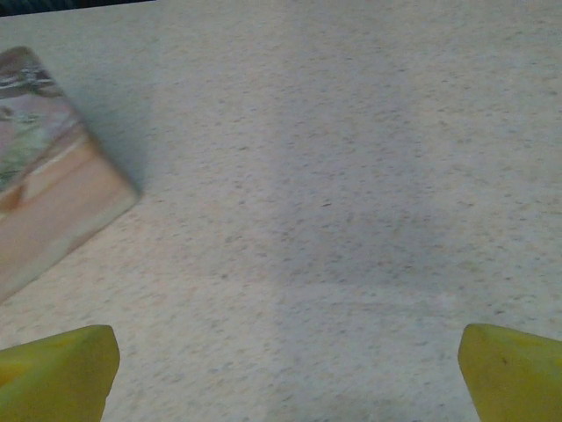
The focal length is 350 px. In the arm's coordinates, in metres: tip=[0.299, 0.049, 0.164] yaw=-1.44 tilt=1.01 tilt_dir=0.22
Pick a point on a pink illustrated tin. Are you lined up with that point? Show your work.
Pink illustrated tin: pixel (44, 193)
Spot straight below the gripper: (320, 388)
Offset right in the image ≈ -0.190 m
Offset up in the image ≈ 0.125 m
Image right, in the arm's axes = (cos(yaw), sin(yaw)) = (cos(-1.44), sin(-1.44)) = (0.130, -0.991)
Image up, in the arm's axes = (-sin(yaw), cos(yaw)) = (0.991, 0.130)
Move = offset right × image right + offset up × image up = -0.190 × (0.130, -0.991) + 0.125 × (0.991, 0.130) = (0.099, 0.205) m
Goal = tip + move = (0.299, 0.049) + (0.099, 0.205) = (0.398, 0.254) m
Length of the move = √(0.099² + 0.205²) = 0.228 m
Lined up (within 0.02 m)? 0.228 ≥ 0.02, so no
